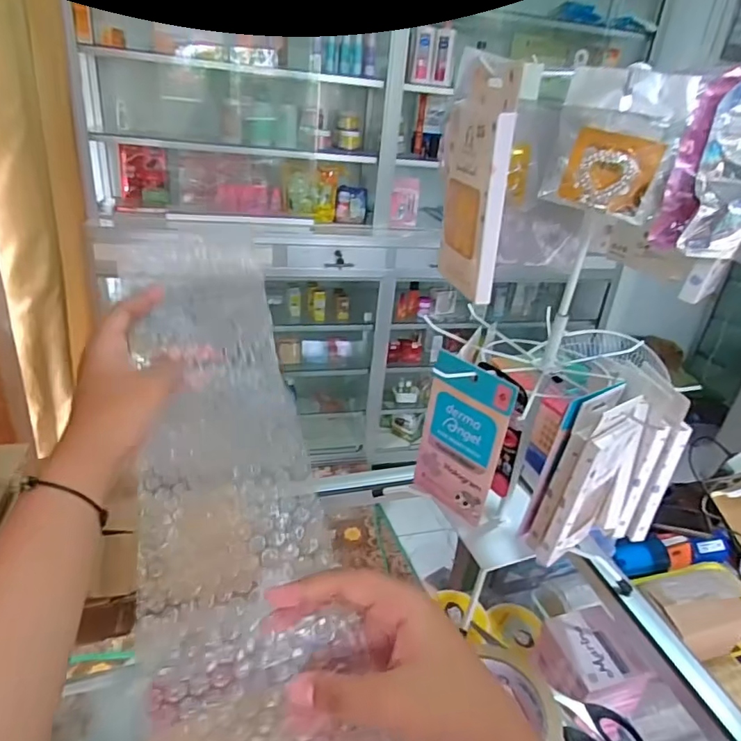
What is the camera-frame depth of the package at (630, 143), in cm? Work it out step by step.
Opposite edges: (644, 64), (604, 213)
Physical size parallel to the image plane ≈ 8.2 cm
Size in the image = √((644 − 604)² + (213 − 64)²) = 154 px
Focal length ≈ 530 px
Depth = focal length × physical size / size in the image = 530 × 8.2 / 154 = 28.2 cm
